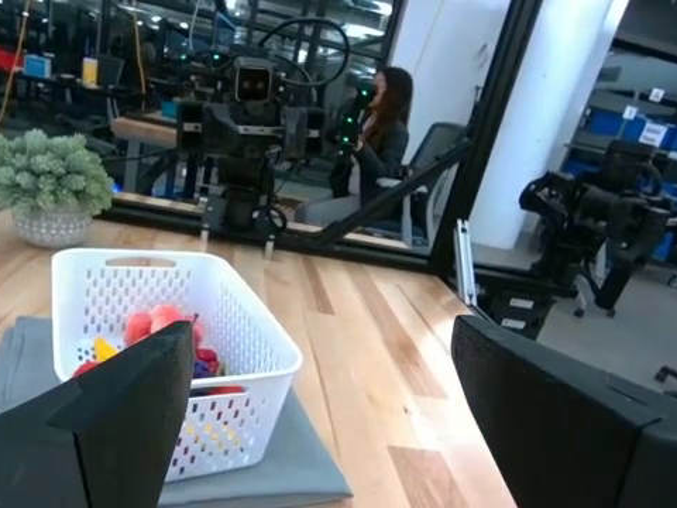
I want to know how far the red fruit at pixel 138,325 is from the camera. Answer in m. Number only. 0.394
What lateral offset do the fingertips have to make up to be aligned with the red fruit at pixel 138,325, in m? Number only. Count left as positive. 0.133
